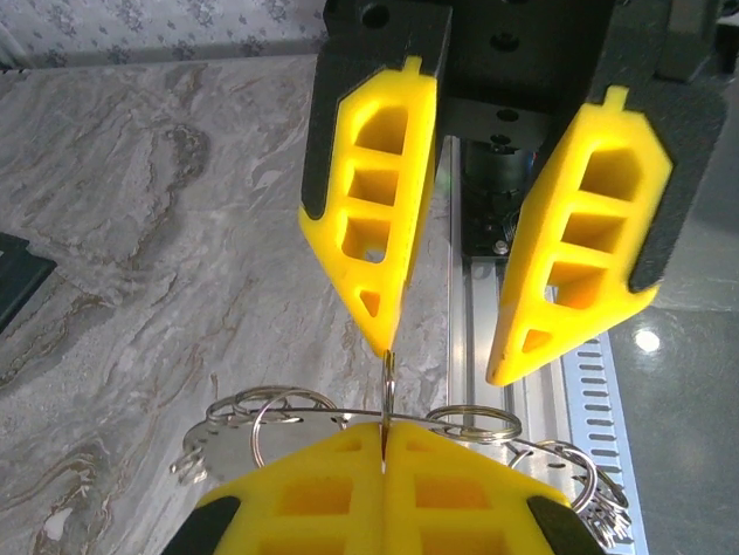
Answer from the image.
Where along the depth axis is pixel (60, 88), counting from the camera?
[A] 666 mm
[B] 1176 mm
A
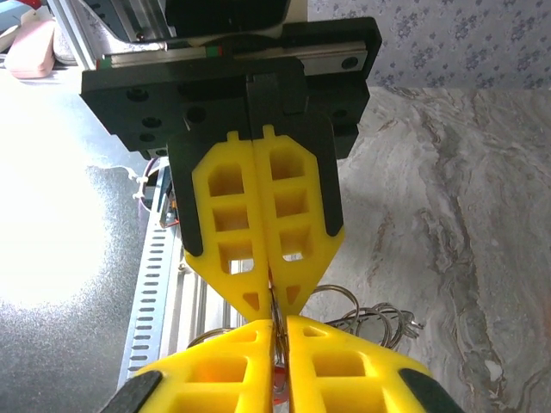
Where along the depth axis is pixel (416, 200), counting from the camera?
[A] 322 mm
[B] 517 mm
B
